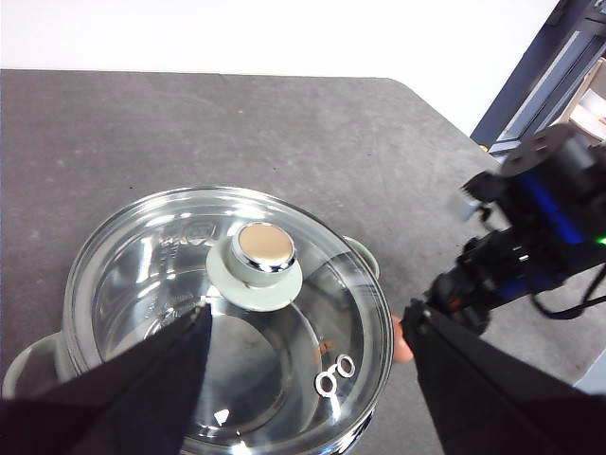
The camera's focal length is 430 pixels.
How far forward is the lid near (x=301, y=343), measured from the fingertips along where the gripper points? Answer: 0.225 m
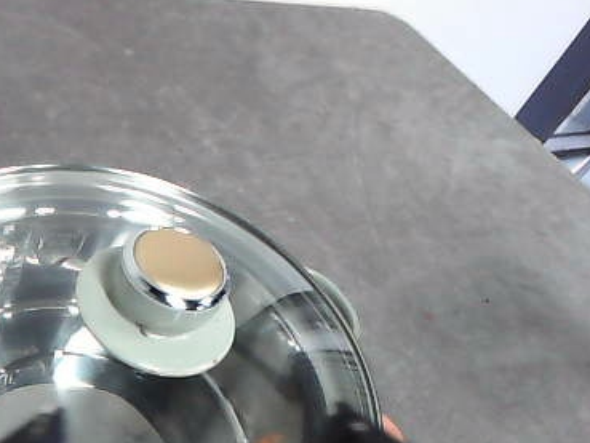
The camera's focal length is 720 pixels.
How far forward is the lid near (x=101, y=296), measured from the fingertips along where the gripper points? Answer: 0.159 m
